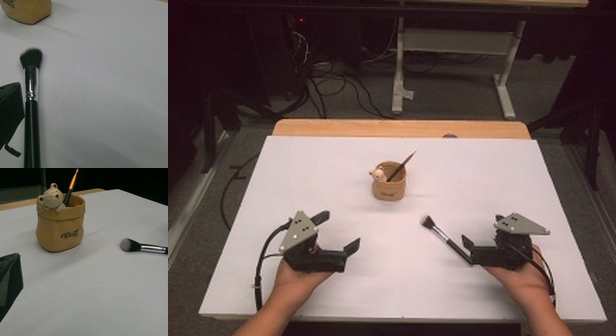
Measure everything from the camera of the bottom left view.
**The makeup brush at 158,249 — depth (cm)?**
Looks like 28.2 cm.

**How far is pixel 93,289 to the makeup brush at 158,249 (cm)?**
I'd say 15.7 cm.

**Estimate the distance from the camera to the cup at 60,227. Answer in cm.**
Maybe 23.1 cm.

**Estimate how far from the lens pixel 93,289 is. Answer in cm.**
About 20.4 cm.

**Which is at a greater distance from the camera, pixel 139,219 or pixel 122,244?**
Looks like pixel 139,219.

**Compare the depth of pixel 33,220 and pixel 121,202. Which is farther?**
It would be pixel 121,202.

**I want to know how far pixel 49,178 is from the camera. Answer in cm.**
About 178.7 cm from the camera.

